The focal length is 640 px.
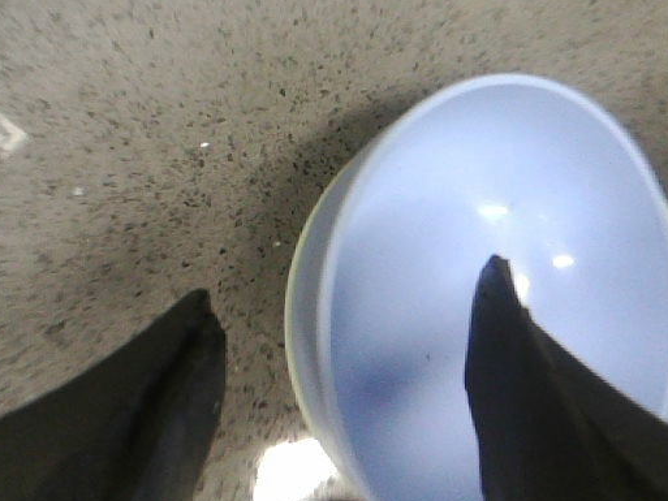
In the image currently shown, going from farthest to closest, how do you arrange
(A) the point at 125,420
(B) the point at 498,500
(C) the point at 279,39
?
(C) the point at 279,39
(B) the point at 498,500
(A) the point at 125,420

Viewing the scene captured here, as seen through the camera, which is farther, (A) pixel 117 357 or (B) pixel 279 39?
(B) pixel 279 39

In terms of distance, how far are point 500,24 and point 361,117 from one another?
2.98 inches

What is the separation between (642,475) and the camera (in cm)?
6.8

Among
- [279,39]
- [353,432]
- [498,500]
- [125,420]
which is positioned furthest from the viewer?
[279,39]

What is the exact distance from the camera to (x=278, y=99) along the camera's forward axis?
0.807ft

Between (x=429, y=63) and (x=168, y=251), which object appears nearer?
(x=168, y=251)

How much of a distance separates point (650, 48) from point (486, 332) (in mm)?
222

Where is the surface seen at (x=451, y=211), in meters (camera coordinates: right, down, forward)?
(0.044, -0.015, 0.236)

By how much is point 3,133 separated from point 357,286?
13.6cm

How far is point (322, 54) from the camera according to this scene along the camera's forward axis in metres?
0.250

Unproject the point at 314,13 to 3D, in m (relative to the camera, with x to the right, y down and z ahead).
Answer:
(-0.008, -0.095, 0.251)

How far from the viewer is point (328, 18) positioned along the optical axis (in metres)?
0.252

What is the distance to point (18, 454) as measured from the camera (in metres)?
0.070

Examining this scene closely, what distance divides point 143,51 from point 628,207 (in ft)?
0.597

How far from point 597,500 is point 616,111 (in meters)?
0.231

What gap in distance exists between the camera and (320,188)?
0.803ft

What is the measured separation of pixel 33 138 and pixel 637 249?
21.2 cm

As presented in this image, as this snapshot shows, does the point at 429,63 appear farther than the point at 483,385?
Yes

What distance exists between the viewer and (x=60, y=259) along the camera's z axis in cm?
22.8

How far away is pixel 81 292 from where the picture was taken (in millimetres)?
228

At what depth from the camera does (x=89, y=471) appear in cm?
7.2

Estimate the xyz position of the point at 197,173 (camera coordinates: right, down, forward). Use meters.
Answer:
(-0.051, -0.029, 0.238)
